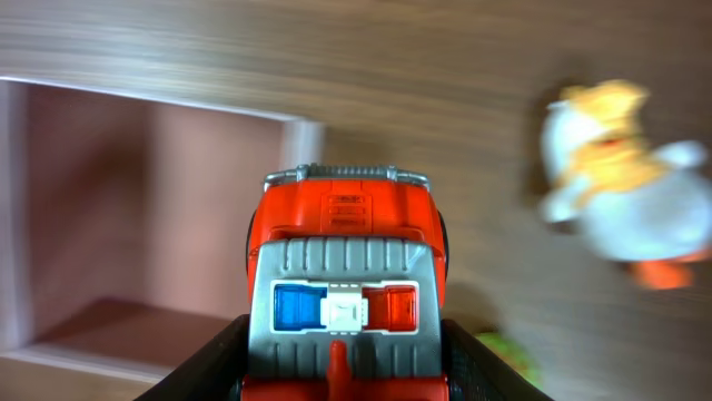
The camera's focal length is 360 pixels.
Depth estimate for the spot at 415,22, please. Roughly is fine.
28 cm.

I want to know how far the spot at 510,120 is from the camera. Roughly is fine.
Close to 29 cm.

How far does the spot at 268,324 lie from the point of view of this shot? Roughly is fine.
The spot at 268,324 sits about 8 cm away.

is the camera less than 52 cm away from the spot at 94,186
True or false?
true

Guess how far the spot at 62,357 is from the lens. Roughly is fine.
Roughly 25 cm.

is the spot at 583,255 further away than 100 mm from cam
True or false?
true

